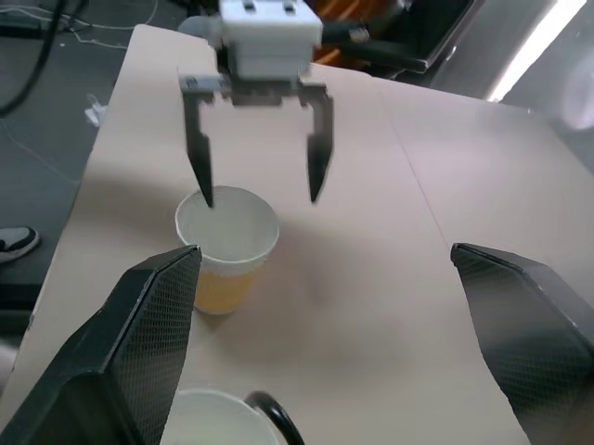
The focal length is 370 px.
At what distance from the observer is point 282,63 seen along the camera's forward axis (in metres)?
0.20

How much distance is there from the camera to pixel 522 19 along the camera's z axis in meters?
0.94

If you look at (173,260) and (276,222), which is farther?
(276,222)

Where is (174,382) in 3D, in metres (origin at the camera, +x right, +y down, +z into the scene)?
(-0.026, 0.034, 0.079)

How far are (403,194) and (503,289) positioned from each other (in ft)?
1.31

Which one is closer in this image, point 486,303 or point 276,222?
point 486,303

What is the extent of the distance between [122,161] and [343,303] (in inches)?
10.05

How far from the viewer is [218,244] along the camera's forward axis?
26.8 cm

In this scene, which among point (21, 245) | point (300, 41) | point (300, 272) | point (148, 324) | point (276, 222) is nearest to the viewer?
point (148, 324)

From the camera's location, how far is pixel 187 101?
0.22m

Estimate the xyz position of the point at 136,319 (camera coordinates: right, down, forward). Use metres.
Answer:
(-0.028, 0.017, 0.064)

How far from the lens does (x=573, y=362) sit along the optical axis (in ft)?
0.20

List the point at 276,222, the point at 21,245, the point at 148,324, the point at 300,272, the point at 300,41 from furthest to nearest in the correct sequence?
1. the point at 21,245
2. the point at 300,272
3. the point at 276,222
4. the point at 300,41
5. the point at 148,324

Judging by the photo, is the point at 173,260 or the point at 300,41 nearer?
the point at 173,260

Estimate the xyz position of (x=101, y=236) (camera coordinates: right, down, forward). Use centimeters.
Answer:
(-16.2, 1.1, 30.8)

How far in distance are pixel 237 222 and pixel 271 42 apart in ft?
0.42

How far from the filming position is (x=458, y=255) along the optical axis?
0.10 metres

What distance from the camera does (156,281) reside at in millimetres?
73

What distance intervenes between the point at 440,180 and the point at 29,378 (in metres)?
0.49

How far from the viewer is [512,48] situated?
0.95 metres

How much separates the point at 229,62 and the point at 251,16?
31mm

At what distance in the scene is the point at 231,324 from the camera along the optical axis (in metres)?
0.29

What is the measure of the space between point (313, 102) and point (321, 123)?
0.050ft
